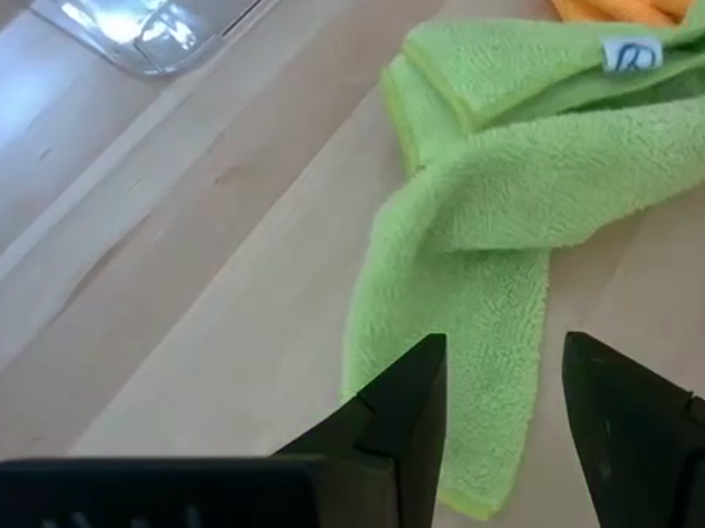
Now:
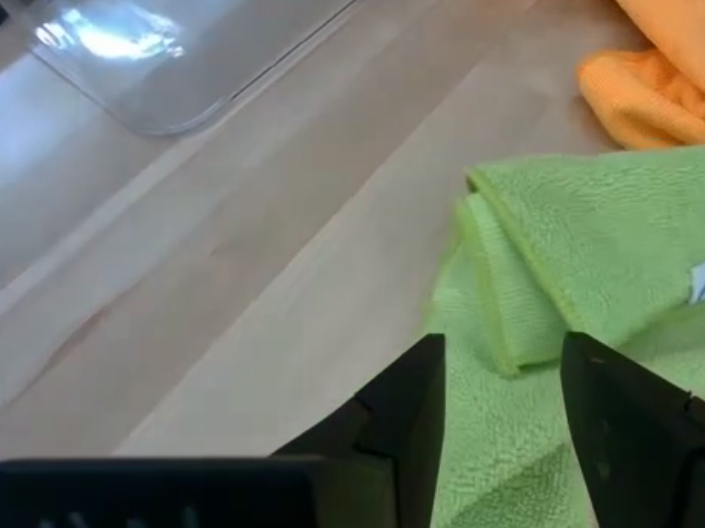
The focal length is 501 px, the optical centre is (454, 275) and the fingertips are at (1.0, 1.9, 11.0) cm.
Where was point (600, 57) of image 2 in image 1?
out of view
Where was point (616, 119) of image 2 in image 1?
[568, 1]
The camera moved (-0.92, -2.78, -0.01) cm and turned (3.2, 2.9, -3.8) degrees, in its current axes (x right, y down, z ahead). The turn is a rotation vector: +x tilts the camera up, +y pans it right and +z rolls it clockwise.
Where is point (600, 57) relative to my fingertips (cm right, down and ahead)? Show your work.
Match in image 1: out of view, so can't triangulate
Estimated depth ≈ 25.1 cm
Right of the camera = (x - centre x) · depth / focal length = (600 - 454) · 25.1 / 501 = 7.3 cm
Down from the camera = (y - centre y) · depth / focal length = (57 - 275) · 25.1 / 501 = -10.9 cm
From the fingertips = (right, down, depth) - fingertips = (7.3, -10.9, 25.1) - (1.0, 1.9, 11.0) = (6.3, -12.8, 14.1) cm
Would closing now pinch that exact spot? no
